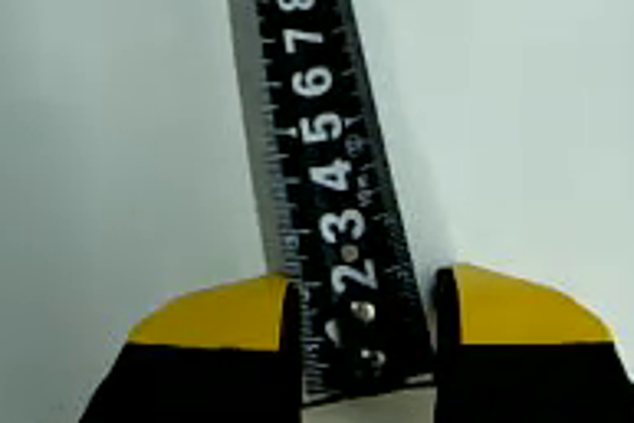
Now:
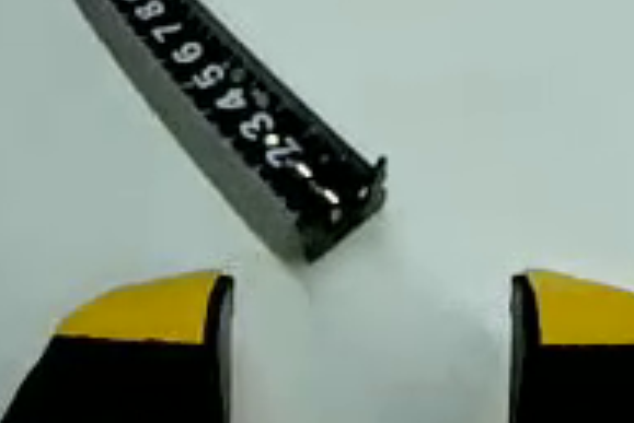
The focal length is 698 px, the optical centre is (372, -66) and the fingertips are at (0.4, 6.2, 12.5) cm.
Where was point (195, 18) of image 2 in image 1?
[341, 32]
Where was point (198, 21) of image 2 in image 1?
[342, 37]
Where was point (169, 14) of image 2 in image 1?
[314, 16]
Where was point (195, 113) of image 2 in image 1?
[270, 127]
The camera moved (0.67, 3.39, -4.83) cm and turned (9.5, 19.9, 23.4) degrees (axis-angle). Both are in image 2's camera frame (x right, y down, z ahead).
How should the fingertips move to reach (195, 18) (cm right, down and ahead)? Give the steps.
In image 1: (341, 32)
Lens distortion: small
Without the rotation = (341, 32) rotated by (-9.5, -19.9, -23.4) degrees = (158, 221)
Parallax in y = 221 - 18 = 203 px
Pixels from centre = 221 - (-66) = 287 px
Depth = (focal length · move down - pixels from centre · move ahead) / parallax = (698 · 3.39 - 287 · (-4.83)) / 203 = (2366.22 - (-1386.21)) / 203 = 3752.43 / 203 = 18.5 cm
Right of the camera = (x - centre x) · depth / focal length = (195 - 372) · 18.5 / 698 = -4.7 cm
Down from the camera = (y - centre y) · depth / focal length = (18 - (-66)) · 18.5 / 698 = 2.2 cm
Offset = (right, down, depth) - fingertips = (-4.7, 2.2, 18.5) - (0.4, 6.2, 12.5) = (-5.1, -4.0, 6.0) cm
Would the fingertips close on that exact spot? no
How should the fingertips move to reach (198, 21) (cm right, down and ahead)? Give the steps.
In image 1: (342, 37)
Lens distortion: small
Without the rotation = (342, 37) rotated by (-9.5, -19.9, -23.4) degrees = (161, 225)
Parallax in y = 225 - 21 = 204 px
Pixels from centre = 225 - (-66) = 291 px
Depth = (focal length · move down - pixels from centre · move ahead) / parallax = (698 · 3.39 - 291 · (-4.83)) / 204 = (2366.22 - (-1405.53)) / 204 = 3771.75 / 204 = 18.5 cm
Right of the camera = (x - centre x) · depth / focal length = (198 - 372) · 18.5 / 698 = -4.6 cm
Down from the camera = (y - centre y) · depth / focal length = (21 - (-66)) · 18.5 / 698 = 2.3 cm
Offset = (right, down, depth) - fingertips = (-4.6, 2.3, 18.5) - (0.4, 6.2, 12.5) = (-5.0, -3.9, 6.0) cm
Would the fingertips close on that exact spot? no
